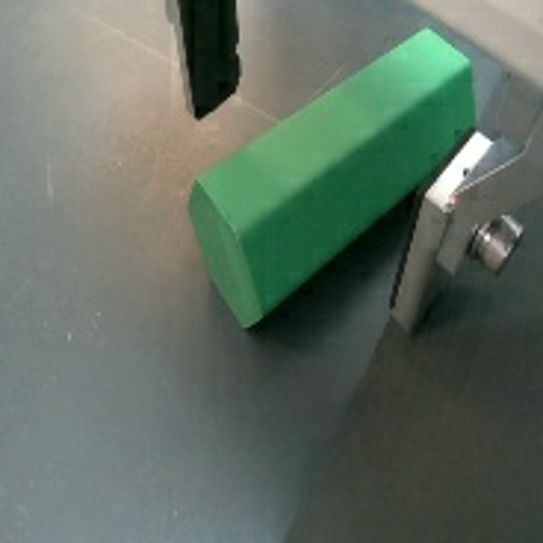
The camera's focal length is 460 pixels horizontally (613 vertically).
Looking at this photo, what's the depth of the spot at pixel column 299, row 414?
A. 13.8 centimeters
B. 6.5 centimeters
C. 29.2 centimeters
A.
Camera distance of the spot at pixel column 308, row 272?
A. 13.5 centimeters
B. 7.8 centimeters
A.
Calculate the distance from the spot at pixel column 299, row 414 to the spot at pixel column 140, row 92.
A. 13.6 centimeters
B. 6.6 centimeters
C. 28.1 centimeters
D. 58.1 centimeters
A.
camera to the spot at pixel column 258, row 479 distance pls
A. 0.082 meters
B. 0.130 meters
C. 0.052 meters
B.
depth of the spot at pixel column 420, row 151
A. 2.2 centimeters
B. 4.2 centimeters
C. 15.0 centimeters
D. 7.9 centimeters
C.
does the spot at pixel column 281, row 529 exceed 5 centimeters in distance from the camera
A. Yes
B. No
A.
